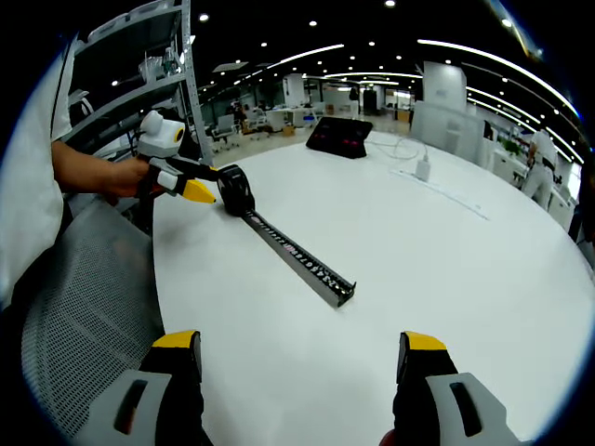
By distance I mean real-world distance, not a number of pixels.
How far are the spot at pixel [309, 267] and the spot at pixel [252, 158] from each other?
Approximately 56.9 centimetres.
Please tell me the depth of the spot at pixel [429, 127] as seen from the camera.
Approximately 79.6 centimetres.
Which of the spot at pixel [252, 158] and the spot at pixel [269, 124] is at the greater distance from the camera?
The spot at pixel [269, 124].
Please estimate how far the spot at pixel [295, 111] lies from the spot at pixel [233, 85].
Approximately 238.0 centimetres.
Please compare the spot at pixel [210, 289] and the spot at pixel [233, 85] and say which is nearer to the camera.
The spot at pixel [210, 289].
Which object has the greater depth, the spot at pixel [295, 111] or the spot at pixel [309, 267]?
The spot at pixel [295, 111].
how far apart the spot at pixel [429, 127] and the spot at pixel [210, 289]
Approximately 120.7 centimetres.
